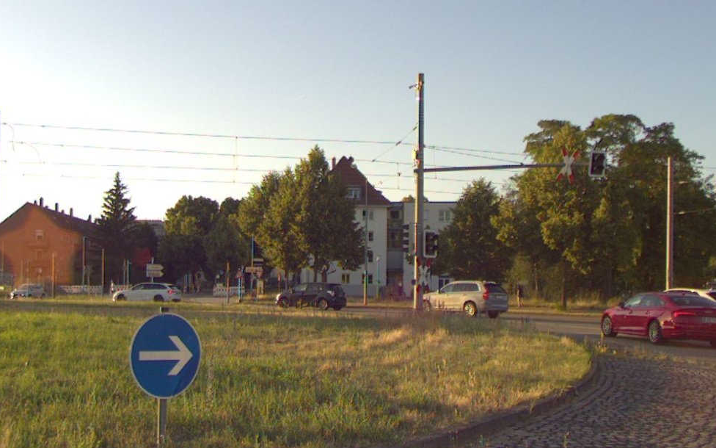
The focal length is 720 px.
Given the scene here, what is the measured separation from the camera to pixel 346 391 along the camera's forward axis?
24.2 feet

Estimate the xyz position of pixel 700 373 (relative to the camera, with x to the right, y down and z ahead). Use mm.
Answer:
(5170, 2224, 11886)

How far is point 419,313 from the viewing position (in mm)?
21334

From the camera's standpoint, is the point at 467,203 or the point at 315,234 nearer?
the point at 315,234

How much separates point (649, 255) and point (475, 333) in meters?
49.6

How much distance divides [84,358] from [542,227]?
4124 centimetres

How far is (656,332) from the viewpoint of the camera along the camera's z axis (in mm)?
20189

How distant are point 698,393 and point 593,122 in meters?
47.6

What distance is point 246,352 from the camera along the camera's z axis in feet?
34.5

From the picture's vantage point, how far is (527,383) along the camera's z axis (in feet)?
28.7

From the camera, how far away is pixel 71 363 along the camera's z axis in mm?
8136

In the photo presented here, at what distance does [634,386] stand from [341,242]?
154 feet

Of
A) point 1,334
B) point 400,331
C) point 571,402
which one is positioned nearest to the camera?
point 571,402

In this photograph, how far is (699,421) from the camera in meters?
7.71

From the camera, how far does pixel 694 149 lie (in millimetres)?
64546

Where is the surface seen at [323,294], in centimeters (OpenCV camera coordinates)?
(-209, 397, 4259)

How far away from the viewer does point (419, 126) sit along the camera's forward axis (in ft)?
89.6

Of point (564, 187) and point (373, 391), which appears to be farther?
point (564, 187)

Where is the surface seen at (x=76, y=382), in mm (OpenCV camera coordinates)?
(-2784, 1501, 6780)

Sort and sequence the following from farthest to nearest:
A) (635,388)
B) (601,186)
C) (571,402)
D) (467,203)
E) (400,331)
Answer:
(467,203) → (601,186) → (400,331) → (635,388) → (571,402)

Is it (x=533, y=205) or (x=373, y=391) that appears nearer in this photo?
(x=373, y=391)

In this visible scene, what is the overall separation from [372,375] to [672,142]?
48183 millimetres

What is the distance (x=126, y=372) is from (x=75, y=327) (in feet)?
26.7
